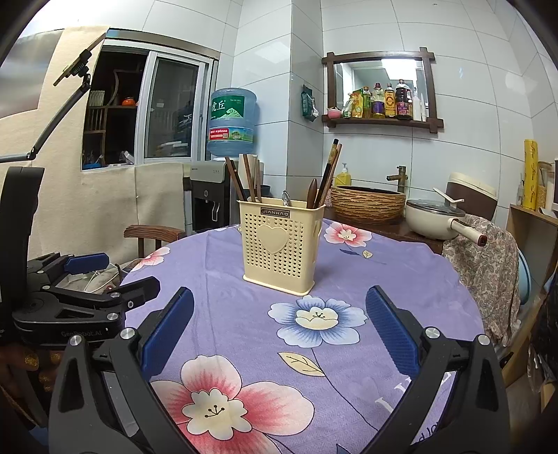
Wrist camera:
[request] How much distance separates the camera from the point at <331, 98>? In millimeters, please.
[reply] 1224 millimeters
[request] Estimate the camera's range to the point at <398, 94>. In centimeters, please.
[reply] 89.9 centimeters
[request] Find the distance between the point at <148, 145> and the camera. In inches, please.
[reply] 38.5 inches
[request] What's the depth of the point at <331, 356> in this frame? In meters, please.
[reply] 0.219 meters
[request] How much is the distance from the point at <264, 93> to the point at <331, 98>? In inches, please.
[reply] 18.2 inches
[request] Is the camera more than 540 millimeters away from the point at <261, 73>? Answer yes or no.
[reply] yes
